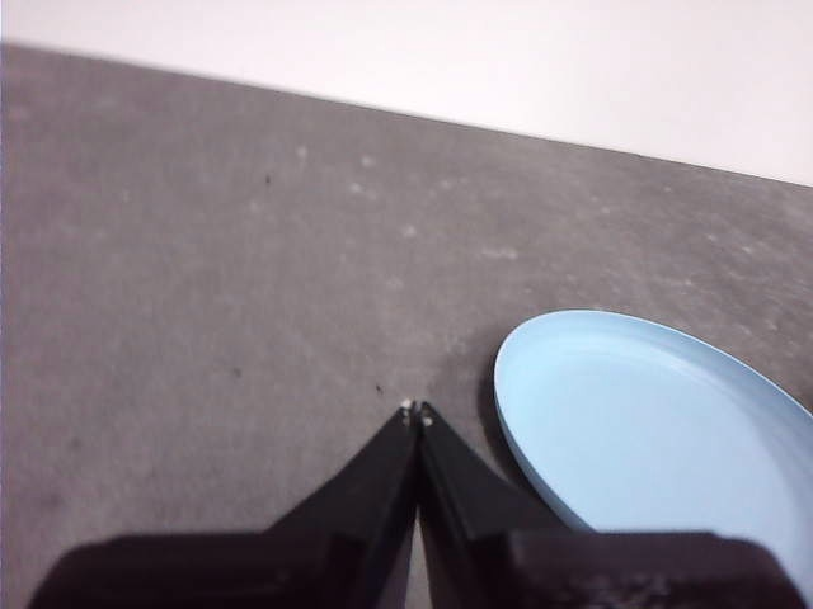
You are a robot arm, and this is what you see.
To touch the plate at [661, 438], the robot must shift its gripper 138 mm right, 113 mm down and 165 mm forward.
